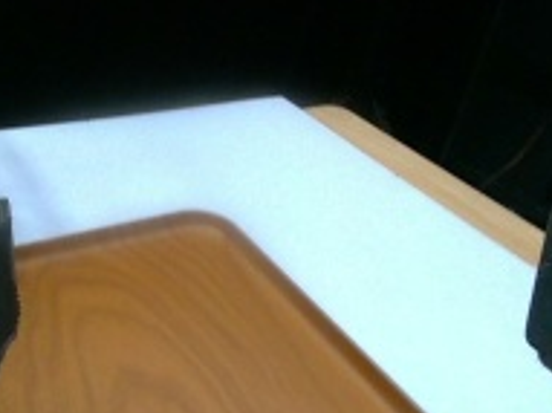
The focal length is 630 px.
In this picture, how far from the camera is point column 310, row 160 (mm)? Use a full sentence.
Point column 310, row 160 is at a depth of 648 millimetres.
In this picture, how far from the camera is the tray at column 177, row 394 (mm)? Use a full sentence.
The tray at column 177, row 394 is at a depth of 356 millimetres.
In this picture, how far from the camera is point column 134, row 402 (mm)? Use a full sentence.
Point column 134, row 402 is at a depth of 344 millimetres.
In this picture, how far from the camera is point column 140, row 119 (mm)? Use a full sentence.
Point column 140, row 119 is at a depth of 659 millimetres.
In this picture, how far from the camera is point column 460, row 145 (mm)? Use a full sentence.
Point column 460, row 145 is at a depth of 1728 millimetres.
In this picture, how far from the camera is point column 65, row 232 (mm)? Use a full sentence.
Point column 65, row 232 is at a depth of 469 millimetres.
